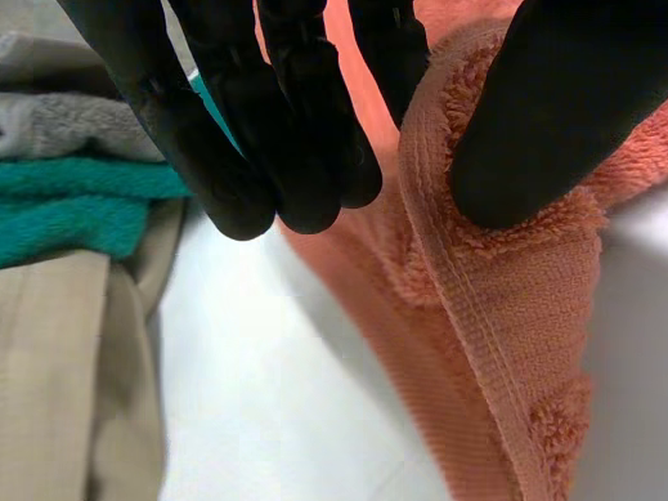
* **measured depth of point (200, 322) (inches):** 9.7
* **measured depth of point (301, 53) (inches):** 5.1
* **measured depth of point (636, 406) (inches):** 4.8
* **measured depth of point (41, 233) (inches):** 9.2
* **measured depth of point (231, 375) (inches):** 8.3
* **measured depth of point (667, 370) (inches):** 4.7
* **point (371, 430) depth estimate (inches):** 6.1
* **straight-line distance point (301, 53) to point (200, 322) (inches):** 6.1
